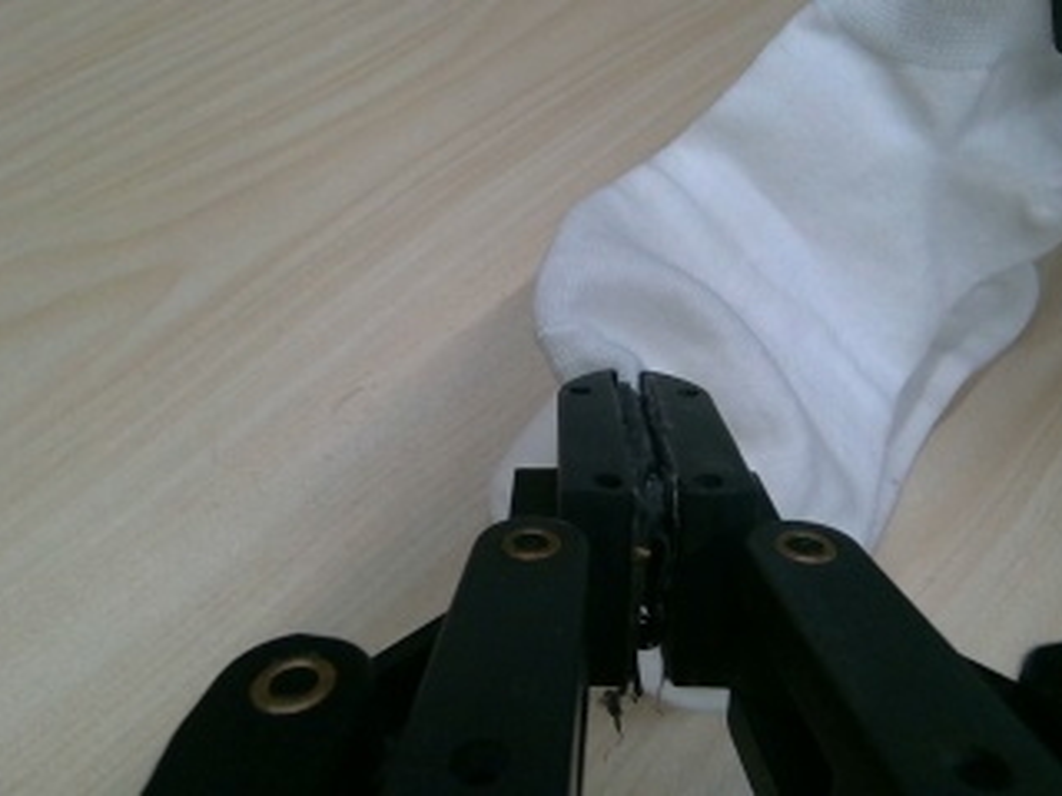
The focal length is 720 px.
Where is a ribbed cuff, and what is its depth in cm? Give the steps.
Pixel: (950, 34)
Edges: (854, 34), (1050, 34)
Size in the image = 1050 - 854 = 196 px
Actual size ≈ 4.1 cm
Distance = focal length · actual size / size in the image = 720 · 4.1 / 196 = 15.1 cm
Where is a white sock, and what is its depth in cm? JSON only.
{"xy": [794, 270], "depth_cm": 16.6}
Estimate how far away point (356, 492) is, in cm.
16.3
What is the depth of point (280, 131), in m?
0.212
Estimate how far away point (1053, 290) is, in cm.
21.7
